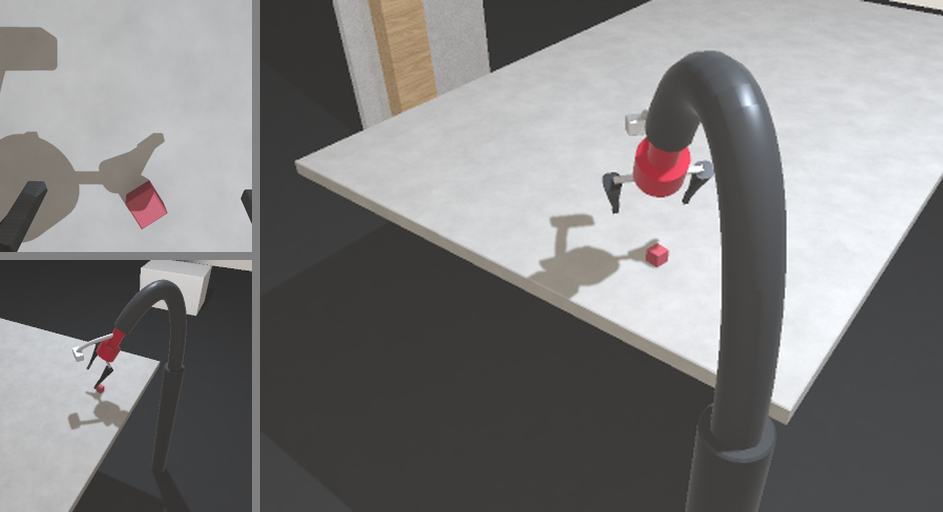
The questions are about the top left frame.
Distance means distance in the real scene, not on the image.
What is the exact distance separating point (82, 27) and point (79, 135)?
3.83 inches

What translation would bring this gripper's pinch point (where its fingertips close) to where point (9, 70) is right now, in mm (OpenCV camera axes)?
(-112, -82, 85)

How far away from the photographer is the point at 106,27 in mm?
190

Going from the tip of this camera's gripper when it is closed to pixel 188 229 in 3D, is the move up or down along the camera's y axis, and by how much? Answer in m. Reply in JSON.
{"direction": "down", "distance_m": 0.061}

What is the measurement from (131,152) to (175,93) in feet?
0.218

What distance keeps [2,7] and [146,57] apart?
0.135 m

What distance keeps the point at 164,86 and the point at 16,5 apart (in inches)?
5.89

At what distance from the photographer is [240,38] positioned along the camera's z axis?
18.7 centimetres

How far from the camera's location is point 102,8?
190 mm

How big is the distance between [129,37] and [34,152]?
0.134 metres

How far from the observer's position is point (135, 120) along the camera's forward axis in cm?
19.1

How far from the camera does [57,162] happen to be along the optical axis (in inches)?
7.62

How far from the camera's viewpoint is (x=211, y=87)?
188mm

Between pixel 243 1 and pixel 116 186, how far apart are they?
0.669ft

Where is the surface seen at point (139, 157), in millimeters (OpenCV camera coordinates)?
(12, 29, 191)

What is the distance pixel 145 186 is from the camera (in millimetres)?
181

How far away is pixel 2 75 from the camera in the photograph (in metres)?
0.194

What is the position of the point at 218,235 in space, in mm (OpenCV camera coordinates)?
(85, 100, 190)

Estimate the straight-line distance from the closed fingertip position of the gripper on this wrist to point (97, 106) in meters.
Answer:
0.103

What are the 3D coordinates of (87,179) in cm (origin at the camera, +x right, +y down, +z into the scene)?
(-3.4, 4.9, 19.3)

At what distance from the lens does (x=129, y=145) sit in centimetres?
19.1
